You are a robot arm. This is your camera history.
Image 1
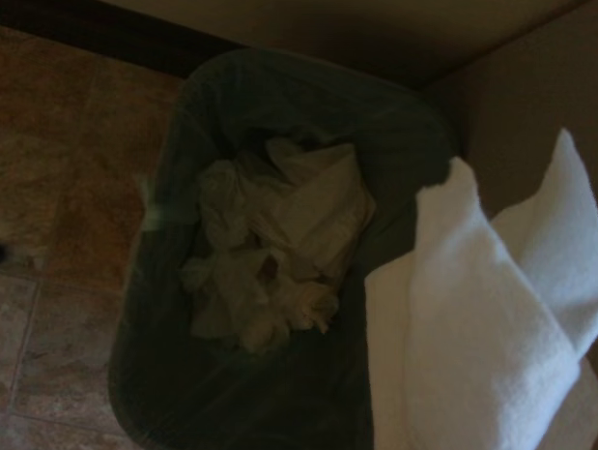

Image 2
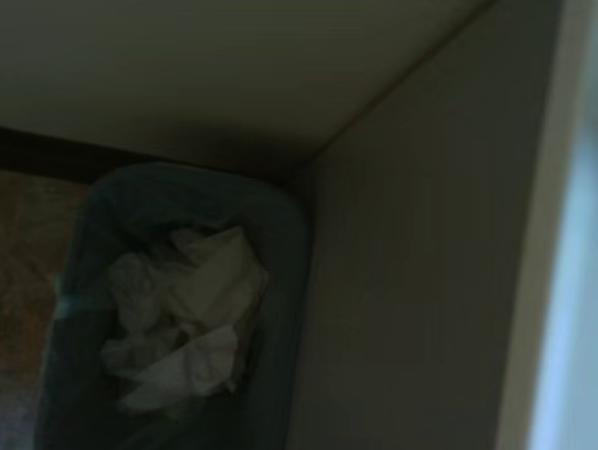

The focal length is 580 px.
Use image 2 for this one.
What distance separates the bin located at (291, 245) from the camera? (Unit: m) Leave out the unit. 0.721
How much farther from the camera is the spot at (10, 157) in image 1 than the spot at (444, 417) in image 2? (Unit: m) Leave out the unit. 0.500
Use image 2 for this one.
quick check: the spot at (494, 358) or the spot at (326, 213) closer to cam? spot at (494, 358)
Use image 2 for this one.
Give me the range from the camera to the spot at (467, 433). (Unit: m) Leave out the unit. 0.296
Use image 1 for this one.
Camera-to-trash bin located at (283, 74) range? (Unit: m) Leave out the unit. 0.512
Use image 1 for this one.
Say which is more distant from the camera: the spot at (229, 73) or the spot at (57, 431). spot at (57, 431)
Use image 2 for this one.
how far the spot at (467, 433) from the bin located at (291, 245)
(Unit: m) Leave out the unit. 0.443
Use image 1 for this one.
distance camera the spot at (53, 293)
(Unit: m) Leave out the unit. 0.840
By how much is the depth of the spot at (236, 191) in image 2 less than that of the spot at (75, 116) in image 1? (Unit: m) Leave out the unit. 0.155
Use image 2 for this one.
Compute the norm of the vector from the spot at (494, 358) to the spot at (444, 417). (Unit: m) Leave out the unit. 0.059
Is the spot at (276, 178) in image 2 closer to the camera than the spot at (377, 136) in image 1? No
